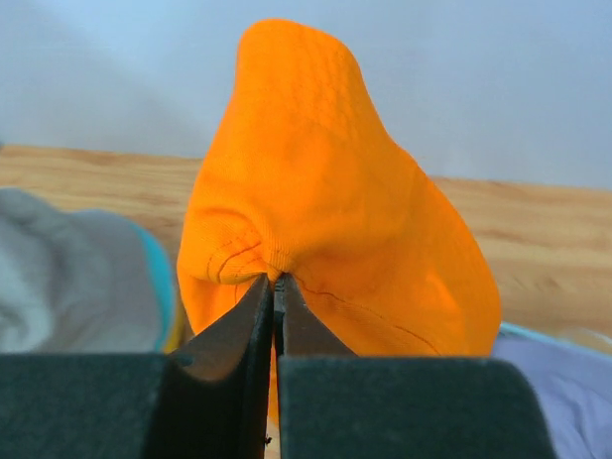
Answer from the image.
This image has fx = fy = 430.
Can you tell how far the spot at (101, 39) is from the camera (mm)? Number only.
553

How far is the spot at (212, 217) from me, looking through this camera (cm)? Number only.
15.5

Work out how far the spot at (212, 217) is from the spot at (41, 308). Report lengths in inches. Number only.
9.9

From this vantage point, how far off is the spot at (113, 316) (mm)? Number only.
383

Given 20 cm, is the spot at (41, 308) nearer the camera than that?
No

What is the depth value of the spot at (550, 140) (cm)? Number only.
54.2

